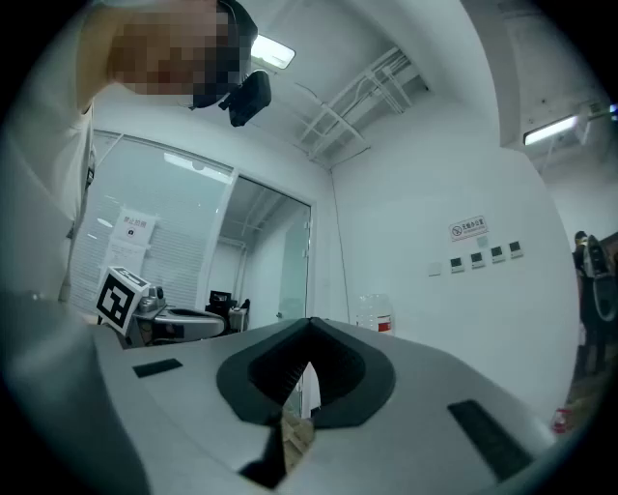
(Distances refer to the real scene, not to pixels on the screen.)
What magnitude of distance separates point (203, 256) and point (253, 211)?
10.213ft

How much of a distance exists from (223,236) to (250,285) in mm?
1892

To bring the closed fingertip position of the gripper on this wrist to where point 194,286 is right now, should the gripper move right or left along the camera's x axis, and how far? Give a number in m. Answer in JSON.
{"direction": "left", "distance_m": 0.804}

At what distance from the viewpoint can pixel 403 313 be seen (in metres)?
0.917

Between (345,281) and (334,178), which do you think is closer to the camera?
(345,281)

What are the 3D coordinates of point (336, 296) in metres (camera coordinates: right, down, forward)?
(0.278, 0.506, 1.474)

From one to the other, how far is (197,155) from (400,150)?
6.547ft

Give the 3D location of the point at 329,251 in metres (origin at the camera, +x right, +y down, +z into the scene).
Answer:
(0.235, 0.046, 1.718)

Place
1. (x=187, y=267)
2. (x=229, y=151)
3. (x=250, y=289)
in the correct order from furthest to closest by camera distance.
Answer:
(x=250, y=289)
(x=229, y=151)
(x=187, y=267)

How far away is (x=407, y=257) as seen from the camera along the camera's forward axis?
3.263ft

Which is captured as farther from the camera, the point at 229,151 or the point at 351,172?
the point at 351,172

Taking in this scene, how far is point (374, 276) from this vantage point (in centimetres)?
119.7

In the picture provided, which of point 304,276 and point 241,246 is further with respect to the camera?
point 241,246

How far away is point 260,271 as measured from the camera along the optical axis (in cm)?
361.3

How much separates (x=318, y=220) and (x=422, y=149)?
4.397 ft

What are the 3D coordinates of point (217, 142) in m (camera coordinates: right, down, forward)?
(-0.984, -1.125, 1.204)

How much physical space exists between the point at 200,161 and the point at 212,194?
0.394 metres

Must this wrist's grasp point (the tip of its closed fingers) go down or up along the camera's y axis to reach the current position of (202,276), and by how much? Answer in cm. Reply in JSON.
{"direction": "down", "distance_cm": 15.5}

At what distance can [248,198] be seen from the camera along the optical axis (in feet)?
11.074

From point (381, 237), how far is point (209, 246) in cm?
142.9

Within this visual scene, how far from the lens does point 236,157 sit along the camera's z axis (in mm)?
1301

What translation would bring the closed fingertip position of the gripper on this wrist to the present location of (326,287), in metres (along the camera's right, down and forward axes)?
(0.191, 0.379, 1.448)

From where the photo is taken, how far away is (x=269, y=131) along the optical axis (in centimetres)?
168.3

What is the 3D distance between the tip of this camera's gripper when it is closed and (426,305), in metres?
1.113

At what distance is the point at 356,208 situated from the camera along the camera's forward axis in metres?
1.543

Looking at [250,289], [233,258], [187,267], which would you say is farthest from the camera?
[233,258]

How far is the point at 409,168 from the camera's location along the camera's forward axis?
3.600 ft
